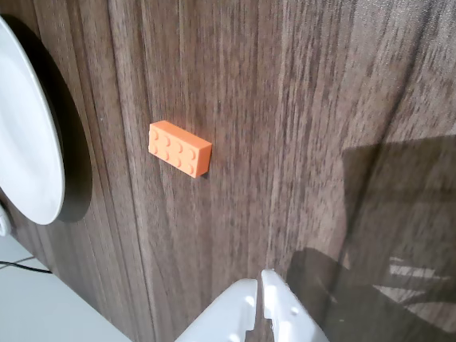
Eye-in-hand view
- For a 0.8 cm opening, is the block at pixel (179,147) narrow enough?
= Nope.
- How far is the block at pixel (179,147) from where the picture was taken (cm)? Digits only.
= 14.2
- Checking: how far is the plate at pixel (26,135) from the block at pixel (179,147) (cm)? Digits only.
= 19.9
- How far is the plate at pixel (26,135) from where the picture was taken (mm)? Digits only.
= 257
